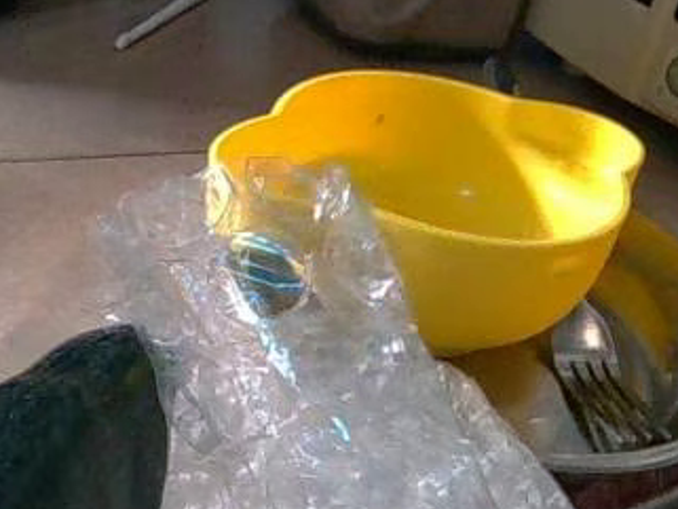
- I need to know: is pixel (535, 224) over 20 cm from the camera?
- yes
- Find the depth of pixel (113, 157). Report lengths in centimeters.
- 32.5 cm
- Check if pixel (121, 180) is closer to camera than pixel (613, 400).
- no
